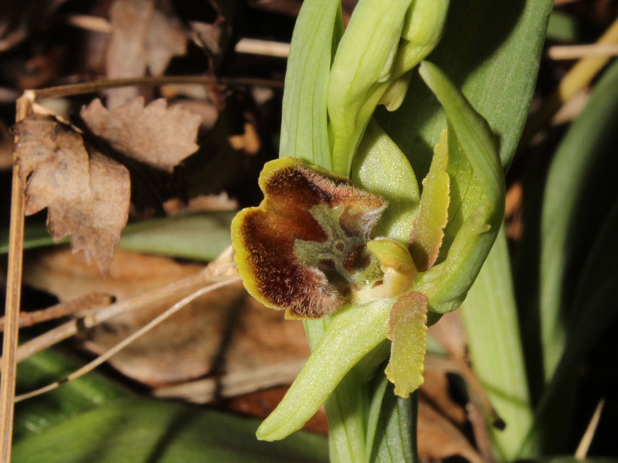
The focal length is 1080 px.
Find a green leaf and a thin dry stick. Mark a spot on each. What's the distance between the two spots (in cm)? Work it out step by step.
Green leaf: at (503, 5), depth ≈ 9.3 cm
Thin dry stick: at (149, 82), depth ≈ 13.2 cm
Difference in the image plane ≈ 3.8 cm
Depth difference = 13.2 − 9.3 = 3.9 cm
Straight-line distance = √(difference in the image plane² + depth difference²) = √(3.8² + 3.9²) = 5.4 cm
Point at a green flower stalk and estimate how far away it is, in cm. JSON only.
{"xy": [373, 265], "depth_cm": 9.0}
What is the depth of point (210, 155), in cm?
14.5
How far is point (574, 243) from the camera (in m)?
0.142
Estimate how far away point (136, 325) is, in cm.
14.3
